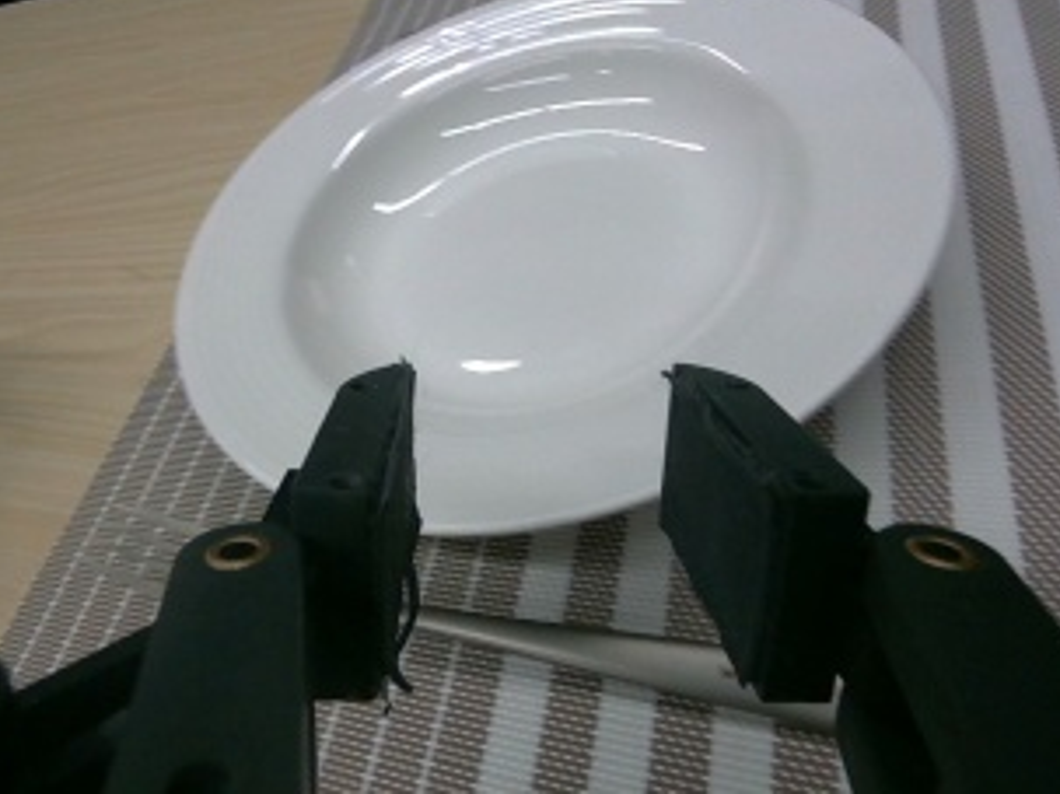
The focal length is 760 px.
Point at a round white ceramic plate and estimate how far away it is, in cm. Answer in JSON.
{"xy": [617, 187], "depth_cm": 24.5}
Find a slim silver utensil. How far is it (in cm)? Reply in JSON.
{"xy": [680, 666], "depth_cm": 15.7}
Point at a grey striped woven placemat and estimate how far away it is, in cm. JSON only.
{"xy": [1023, 428], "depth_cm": 16.8}
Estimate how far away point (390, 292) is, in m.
0.247
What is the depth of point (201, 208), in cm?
32.9
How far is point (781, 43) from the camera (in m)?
0.220
